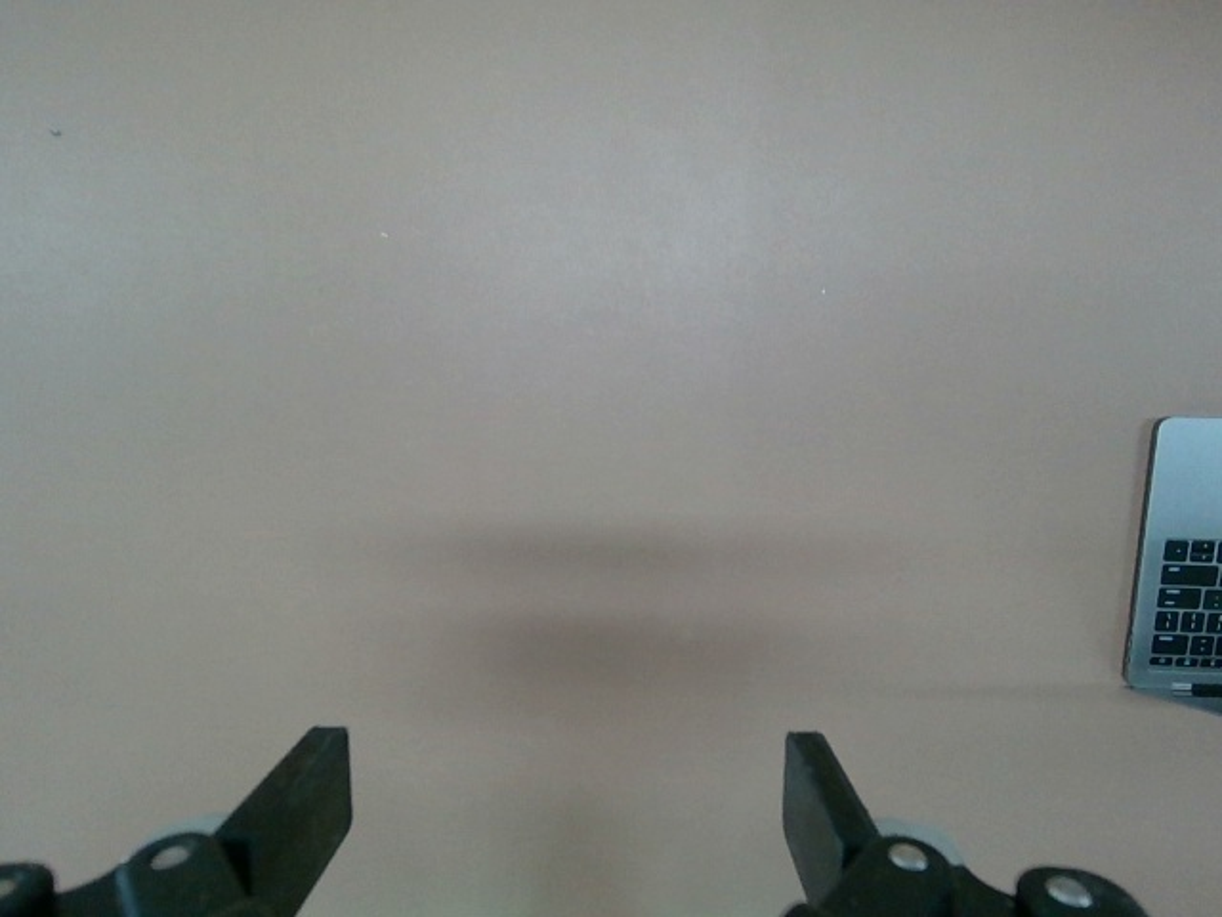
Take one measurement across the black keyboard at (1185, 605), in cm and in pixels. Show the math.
True size ≈ 10.1 cm
Endpoints: (1185, 539), (1185, 667)
Size in pixels = 667 − 539 = 128 px
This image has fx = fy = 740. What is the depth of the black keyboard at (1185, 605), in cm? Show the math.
Depth = focal length × true size ÷ size in pixels = 740 × 10.1 ÷ 128 = 58.4 cm
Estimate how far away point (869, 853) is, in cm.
10.8
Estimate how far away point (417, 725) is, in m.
0.60
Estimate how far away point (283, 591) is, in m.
0.59
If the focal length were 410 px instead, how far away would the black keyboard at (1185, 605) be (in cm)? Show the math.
Depth = focal length × true size ÷ size in pixels = 410 × 10.1 ÷ 128 = 32.4 cm
